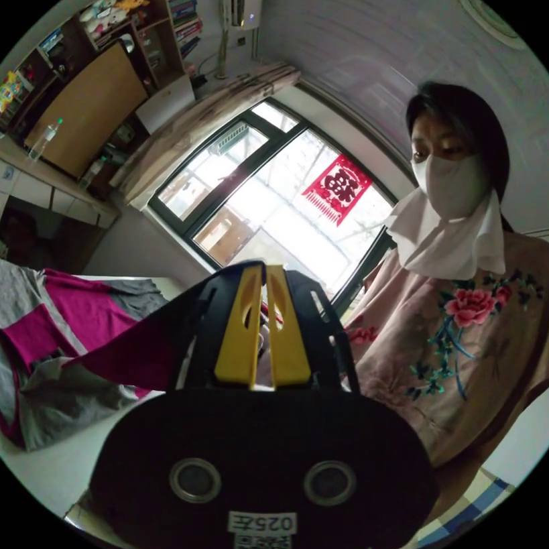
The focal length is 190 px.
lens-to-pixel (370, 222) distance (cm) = 178
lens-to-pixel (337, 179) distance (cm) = 169
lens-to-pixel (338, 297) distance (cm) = 164
